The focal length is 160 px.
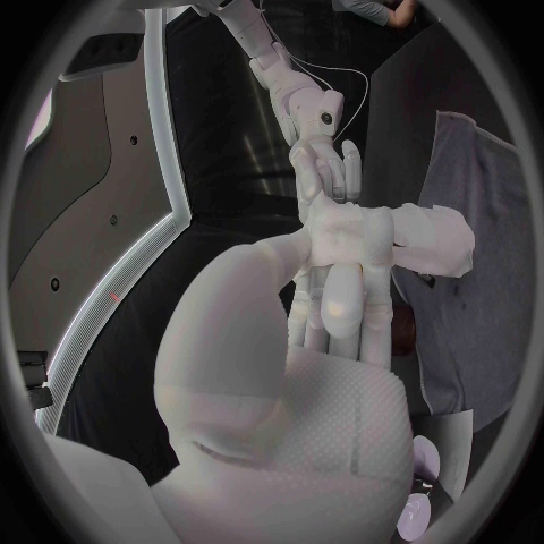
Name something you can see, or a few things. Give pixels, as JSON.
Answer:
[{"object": "mat", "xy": [493, 204]}, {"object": "mask", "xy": [426, 243]}]

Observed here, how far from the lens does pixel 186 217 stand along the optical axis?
1.337 meters

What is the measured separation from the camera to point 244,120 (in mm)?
809

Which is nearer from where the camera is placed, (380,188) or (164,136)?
(380,188)

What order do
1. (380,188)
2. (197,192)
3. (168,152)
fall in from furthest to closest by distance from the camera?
1. (197,192)
2. (168,152)
3. (380,188)

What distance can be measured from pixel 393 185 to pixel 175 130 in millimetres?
1563

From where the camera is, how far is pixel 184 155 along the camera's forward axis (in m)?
1.075

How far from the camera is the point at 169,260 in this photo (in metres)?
1.129

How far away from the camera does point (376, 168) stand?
0.402m

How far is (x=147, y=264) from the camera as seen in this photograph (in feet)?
3.462

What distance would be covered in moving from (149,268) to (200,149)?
0.911 metres

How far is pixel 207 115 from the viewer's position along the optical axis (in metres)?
0.838

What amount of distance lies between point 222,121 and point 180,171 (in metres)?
0.584

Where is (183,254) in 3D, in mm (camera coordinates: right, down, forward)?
(-767, -124, 1163)

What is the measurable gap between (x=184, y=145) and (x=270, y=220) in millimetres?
939

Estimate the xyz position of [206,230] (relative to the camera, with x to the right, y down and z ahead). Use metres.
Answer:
(-0.625, -0.315, 1.333)

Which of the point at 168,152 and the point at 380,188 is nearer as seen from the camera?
the point at 380,188

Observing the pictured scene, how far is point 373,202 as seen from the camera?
443mm
